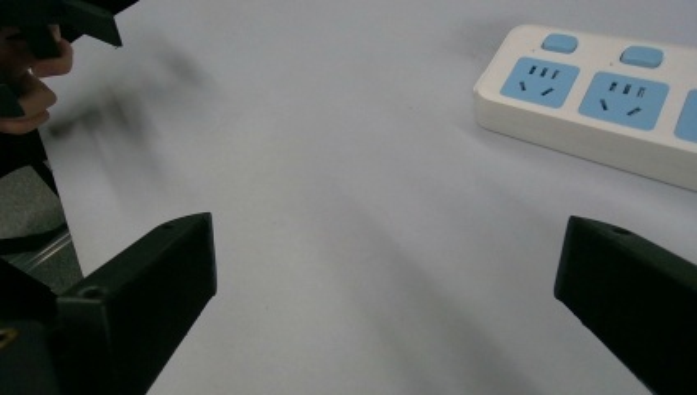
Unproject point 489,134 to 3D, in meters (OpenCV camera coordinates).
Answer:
(0.091, -0.041, 0.229)

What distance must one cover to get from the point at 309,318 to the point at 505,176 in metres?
0.14

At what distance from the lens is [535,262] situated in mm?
184

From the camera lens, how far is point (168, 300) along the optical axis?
0.07 m

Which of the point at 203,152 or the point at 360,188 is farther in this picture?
the point at 203,152

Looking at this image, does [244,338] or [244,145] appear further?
[244,145]

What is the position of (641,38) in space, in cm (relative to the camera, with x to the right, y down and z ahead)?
(19.5, -10.5, 23.5)

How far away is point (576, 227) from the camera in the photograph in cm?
8.5

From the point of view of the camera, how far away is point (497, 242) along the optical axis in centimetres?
19.4

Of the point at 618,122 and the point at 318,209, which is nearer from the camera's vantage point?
the point at 618,122

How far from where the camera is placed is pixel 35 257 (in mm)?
1265

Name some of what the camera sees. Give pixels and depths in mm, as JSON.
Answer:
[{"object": "power strip", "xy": [609, 99], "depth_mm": 188}]

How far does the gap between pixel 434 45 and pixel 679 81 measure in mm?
155

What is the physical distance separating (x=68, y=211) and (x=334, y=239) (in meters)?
0.24

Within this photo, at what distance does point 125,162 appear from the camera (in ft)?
1.02

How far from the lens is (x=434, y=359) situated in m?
0.17

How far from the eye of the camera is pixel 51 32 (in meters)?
0.28

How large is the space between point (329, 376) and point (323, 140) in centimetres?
15.7
